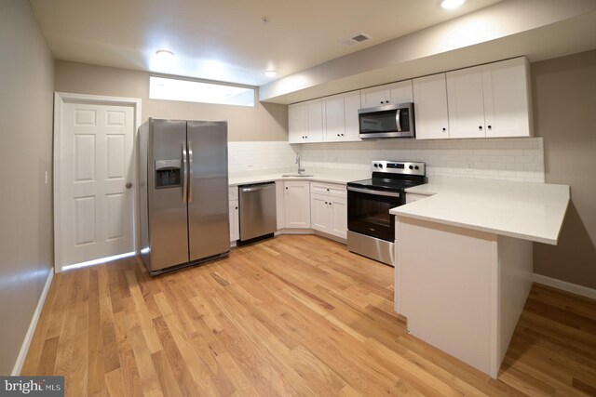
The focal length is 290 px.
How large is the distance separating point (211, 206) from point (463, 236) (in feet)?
8.98

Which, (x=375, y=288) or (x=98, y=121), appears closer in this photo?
(x=375, y=288)

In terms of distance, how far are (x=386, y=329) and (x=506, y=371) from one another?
2.39 ft

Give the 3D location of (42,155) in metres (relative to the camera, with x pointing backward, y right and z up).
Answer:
(-2.79, -2.50, 0.42)

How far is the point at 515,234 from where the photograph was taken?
56.8 inches

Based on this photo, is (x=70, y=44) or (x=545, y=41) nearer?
(x=545, y=41)

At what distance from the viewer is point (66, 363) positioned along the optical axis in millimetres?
1834

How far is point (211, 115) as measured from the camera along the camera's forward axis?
4.36 m

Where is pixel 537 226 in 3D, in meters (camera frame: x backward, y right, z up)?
(-1.53, 1.29, -0.15)

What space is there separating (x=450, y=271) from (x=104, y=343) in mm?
2426

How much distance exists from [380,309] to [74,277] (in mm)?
3286

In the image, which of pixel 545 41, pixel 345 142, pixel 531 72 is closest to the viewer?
pixel 545 41

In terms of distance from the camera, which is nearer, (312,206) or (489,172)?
(489,172)

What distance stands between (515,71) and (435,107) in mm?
730

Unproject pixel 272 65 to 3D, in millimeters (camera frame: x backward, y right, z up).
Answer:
(-3686, -331, 1722)

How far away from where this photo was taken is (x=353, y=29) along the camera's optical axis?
2658 millimetres

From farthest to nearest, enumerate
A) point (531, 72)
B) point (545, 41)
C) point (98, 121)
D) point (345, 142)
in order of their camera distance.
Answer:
point (345, 142) > point (98, 121) > point (531, 72) > point (545, 41)

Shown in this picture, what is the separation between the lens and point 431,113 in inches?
124

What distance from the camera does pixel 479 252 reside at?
165cm

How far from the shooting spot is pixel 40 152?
2.71 meters

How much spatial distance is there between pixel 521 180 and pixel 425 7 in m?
1.87

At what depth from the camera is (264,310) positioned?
2453 mm

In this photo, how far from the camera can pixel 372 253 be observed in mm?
3449
